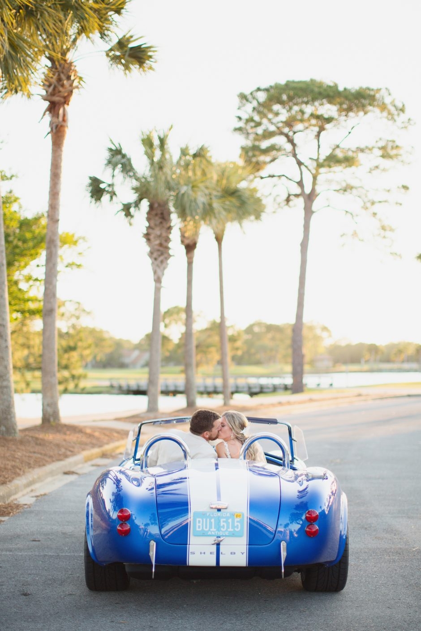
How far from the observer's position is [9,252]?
69.5 feet

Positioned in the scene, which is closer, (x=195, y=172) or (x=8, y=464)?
(x=8, y=464)

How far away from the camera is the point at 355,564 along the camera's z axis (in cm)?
529

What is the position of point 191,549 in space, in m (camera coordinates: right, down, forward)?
(-0.11, 1.37, 3.97)

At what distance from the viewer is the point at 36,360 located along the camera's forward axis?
27.7 m

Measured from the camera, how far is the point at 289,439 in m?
5.51

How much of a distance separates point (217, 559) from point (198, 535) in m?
0.17

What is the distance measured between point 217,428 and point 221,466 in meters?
0.76

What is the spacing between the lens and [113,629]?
12.5ft

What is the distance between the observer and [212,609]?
419 cm

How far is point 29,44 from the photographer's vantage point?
10.1 meters

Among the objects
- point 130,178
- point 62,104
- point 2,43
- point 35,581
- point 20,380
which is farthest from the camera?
point 20,380

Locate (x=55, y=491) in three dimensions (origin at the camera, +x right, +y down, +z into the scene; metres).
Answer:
(-2.00, 2.27, 8.79)

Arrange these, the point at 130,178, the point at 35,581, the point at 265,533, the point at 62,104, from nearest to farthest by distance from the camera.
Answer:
1. the point at 265,533
2. the point at 35,581
3. the point at 62,104
4. the point at 130,178

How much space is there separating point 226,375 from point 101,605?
78.6 ft

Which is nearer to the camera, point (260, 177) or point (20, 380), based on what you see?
point (20, 380)

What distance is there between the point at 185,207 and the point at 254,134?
16198mm

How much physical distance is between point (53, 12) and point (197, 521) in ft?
28.9

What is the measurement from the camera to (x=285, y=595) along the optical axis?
14.8 ft

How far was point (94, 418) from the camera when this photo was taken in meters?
23.4

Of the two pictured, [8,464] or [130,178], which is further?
[130,178]

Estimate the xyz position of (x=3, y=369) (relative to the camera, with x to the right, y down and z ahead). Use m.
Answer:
(-3.41, 0.89, 11.18)

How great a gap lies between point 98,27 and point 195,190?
9.48m
